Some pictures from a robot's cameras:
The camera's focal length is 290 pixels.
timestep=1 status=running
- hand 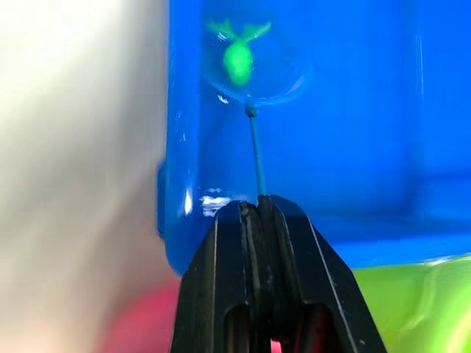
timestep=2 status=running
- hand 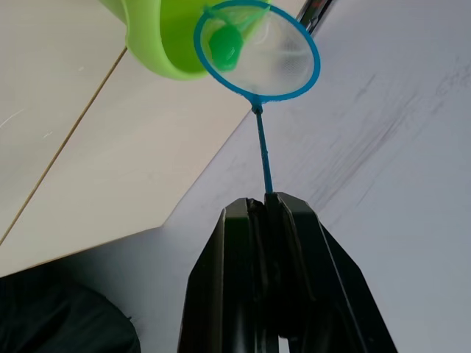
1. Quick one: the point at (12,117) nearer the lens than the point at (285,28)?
no
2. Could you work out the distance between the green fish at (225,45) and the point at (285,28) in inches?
1.8 in
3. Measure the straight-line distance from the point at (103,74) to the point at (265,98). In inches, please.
6.3 in
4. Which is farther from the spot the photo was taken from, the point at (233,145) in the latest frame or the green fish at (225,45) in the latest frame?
the point at (233,145) in the latest frame
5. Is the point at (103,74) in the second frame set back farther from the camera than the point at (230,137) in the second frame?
no
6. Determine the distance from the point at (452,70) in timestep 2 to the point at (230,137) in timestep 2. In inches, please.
17.0 in
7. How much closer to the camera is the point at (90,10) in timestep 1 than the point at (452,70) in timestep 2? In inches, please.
14.0 in
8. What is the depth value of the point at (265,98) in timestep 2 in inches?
6.8 in
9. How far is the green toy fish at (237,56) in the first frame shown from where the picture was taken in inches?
6.5 in
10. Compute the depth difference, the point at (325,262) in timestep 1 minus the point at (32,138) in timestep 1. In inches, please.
-3.3 in
